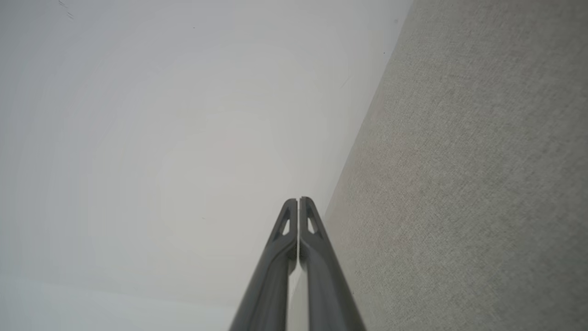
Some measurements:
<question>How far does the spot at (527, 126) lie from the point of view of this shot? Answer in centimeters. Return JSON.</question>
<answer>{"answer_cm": 13}</answer>
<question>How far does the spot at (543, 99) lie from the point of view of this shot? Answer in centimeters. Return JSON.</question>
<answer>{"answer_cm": 13}</answer>
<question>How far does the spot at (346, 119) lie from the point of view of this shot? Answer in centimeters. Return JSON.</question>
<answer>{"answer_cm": 61}</answer>
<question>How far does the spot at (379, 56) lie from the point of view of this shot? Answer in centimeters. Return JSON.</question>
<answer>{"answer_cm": 54}</answer>
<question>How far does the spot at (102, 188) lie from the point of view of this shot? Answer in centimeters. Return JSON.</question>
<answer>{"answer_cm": 63}</answer>
